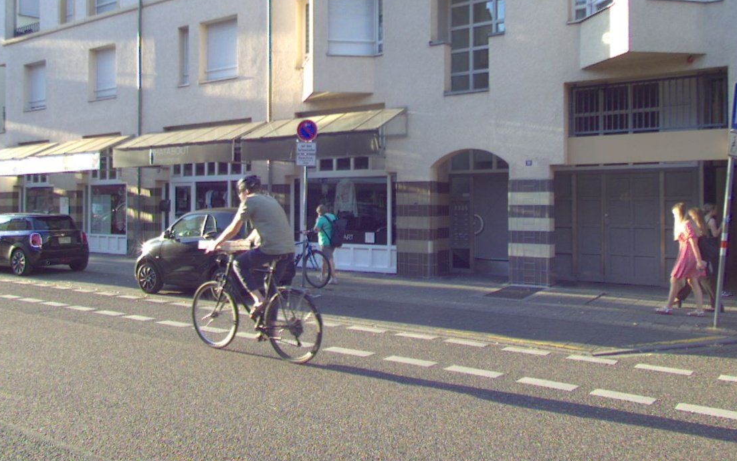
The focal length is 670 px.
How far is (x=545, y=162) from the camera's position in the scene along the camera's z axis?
42.7ft

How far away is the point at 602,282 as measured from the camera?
1396 centimetres

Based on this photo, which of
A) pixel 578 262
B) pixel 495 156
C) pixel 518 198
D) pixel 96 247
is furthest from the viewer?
pixel 96 247

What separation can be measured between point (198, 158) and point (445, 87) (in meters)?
6.24

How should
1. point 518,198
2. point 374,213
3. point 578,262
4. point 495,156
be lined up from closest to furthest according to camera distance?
point 518,198, point 578,262, point 495,156, point 374,213

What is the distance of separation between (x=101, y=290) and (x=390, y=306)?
5.71 m

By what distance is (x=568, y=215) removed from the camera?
14.3 metres

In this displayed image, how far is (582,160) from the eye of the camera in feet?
42.1

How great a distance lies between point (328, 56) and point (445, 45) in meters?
2.57

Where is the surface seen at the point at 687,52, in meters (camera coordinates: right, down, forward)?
(5.30, -2.91, 11.56)

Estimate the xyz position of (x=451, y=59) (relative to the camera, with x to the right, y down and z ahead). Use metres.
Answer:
(1.75, -3.53, 14.28)

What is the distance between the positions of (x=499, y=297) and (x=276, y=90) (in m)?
7.84

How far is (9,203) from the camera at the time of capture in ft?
76.2

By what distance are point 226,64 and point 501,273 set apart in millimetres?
8958

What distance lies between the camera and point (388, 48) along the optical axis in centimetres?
1470

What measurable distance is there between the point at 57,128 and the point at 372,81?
12514 mm

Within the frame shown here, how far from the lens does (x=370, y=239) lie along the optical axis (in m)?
15.4

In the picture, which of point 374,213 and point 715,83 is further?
point 374,213

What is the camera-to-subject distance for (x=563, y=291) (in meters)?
12.6

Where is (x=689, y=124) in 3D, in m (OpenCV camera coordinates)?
(5.93, -1.94, 12.99)

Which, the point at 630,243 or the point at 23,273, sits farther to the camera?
the point at 23,273

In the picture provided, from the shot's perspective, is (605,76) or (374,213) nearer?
(605,76)

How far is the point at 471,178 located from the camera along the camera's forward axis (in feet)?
50.3
